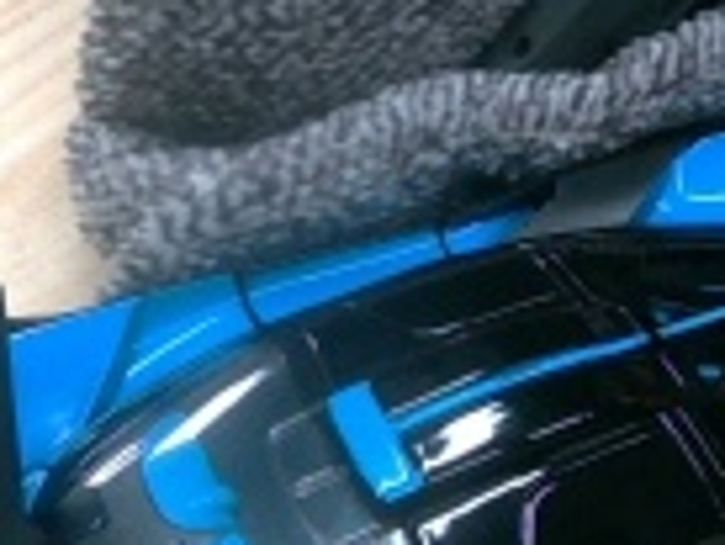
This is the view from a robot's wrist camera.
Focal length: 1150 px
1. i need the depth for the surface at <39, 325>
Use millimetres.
113 millimetres
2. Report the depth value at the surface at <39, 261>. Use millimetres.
152 millimetres
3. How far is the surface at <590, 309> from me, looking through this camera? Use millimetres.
111 millimetres
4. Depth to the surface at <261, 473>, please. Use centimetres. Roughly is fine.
10 centimetres
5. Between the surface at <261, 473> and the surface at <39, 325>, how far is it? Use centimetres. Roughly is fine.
3 centimetres
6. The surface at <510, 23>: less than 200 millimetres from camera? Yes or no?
Yes
